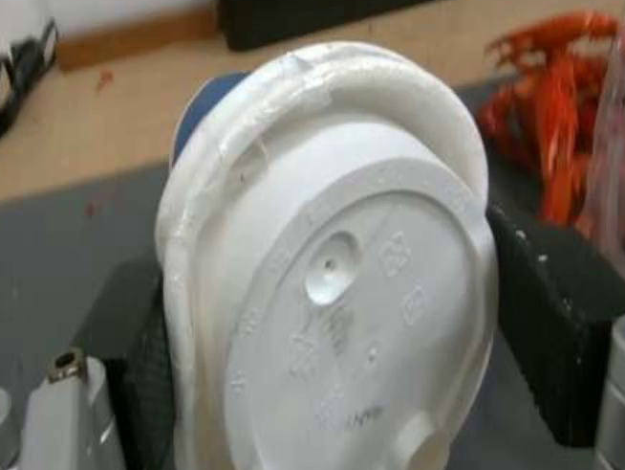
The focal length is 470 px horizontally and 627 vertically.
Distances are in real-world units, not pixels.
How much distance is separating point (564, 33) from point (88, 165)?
282mm

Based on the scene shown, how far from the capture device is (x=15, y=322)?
0.201 meters

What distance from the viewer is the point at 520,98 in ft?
0.706

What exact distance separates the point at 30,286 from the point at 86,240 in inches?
1.20

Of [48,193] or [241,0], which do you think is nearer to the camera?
[48,193]

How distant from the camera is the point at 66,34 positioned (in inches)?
16.67

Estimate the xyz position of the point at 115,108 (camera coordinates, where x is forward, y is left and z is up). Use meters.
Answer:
(0.350, 0.153, 0.073)

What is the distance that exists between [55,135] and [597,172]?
13.14 inches

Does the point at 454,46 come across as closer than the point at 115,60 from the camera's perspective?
Yes

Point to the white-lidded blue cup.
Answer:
(337,279)

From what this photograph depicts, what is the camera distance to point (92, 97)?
37.2 cm

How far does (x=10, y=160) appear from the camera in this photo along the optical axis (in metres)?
0.312

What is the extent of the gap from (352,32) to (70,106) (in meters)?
0.240

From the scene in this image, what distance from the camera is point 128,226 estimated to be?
23.9 centimetres

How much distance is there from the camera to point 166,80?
1.224 ft

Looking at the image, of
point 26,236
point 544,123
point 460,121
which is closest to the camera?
point 460,121

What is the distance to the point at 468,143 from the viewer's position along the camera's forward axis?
116 mm

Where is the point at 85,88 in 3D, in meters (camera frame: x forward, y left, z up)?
(0.387, 0.196, 0.095)
